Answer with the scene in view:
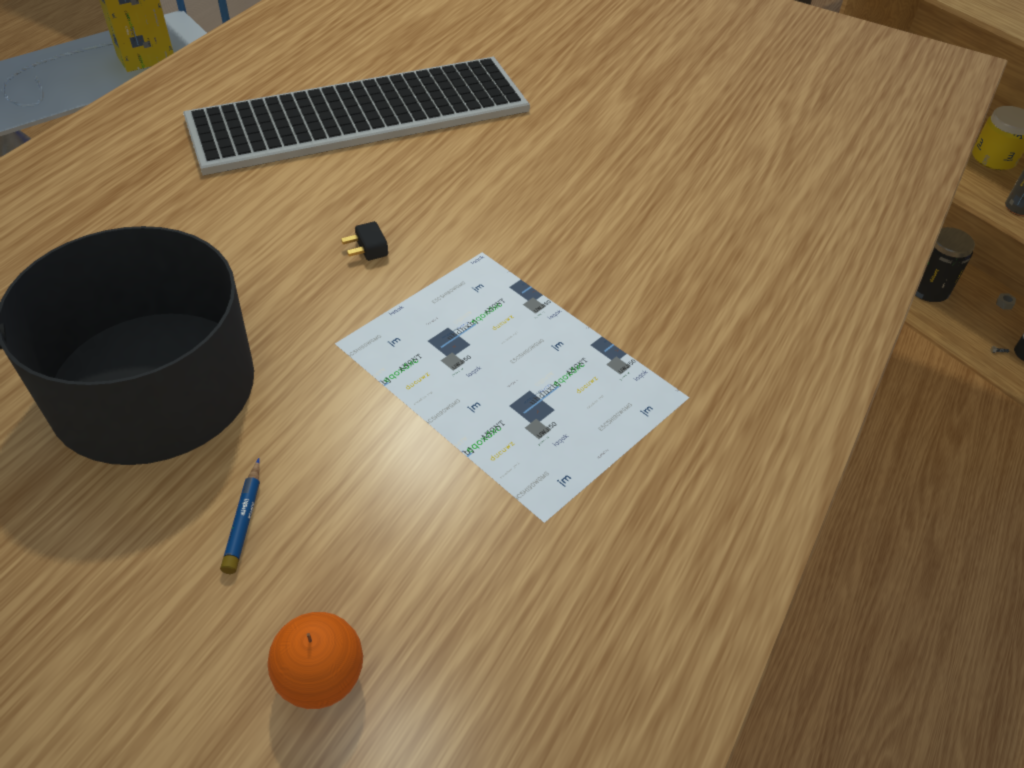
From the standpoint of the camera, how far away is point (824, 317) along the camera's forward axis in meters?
0.98

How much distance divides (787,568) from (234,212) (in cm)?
72.5

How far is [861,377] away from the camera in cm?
92.1

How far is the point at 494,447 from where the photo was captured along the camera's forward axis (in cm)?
84.3

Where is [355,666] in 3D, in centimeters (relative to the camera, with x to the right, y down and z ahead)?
(-11.4, 20.6, 65.5)

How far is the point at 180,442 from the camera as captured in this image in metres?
0.81

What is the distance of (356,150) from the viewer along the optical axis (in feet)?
3.75

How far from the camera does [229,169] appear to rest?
1.10 meters

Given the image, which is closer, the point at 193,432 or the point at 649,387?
the point at 193,432

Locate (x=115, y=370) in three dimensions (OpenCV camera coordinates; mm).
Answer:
(-390, -13, 882)

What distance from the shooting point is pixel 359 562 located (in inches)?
29.88

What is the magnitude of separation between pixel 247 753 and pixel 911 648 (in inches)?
44.57

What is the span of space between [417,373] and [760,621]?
397 mm

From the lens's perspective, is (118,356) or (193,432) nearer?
(193,432)

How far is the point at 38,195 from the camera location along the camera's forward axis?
1.06 m

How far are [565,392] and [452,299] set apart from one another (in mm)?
174
